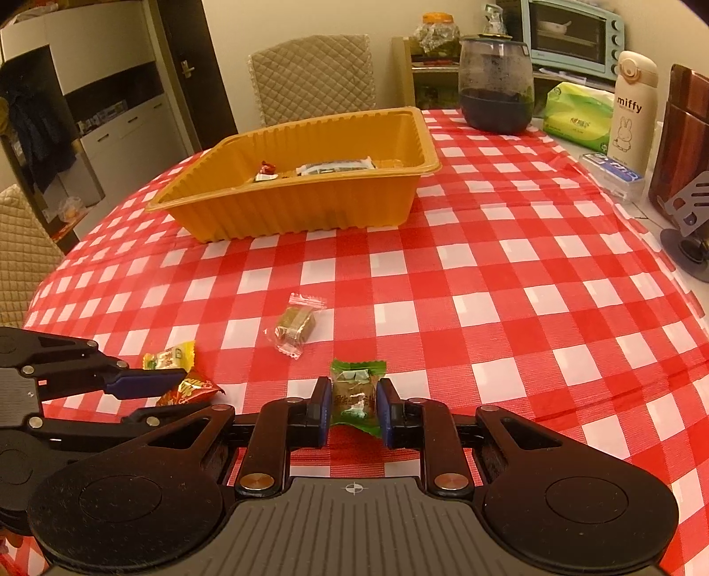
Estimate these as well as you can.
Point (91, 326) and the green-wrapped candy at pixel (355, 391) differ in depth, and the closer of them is the green-wrapped candy at pixel (355, 391).
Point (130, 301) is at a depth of 27.9 cm.
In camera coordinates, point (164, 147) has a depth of 231.7 cm.
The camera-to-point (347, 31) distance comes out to 96.2 cm.
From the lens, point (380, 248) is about 26.7 cm away.
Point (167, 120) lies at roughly 228.8 cm from the camera.
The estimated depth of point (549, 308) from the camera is 20.0 cm.
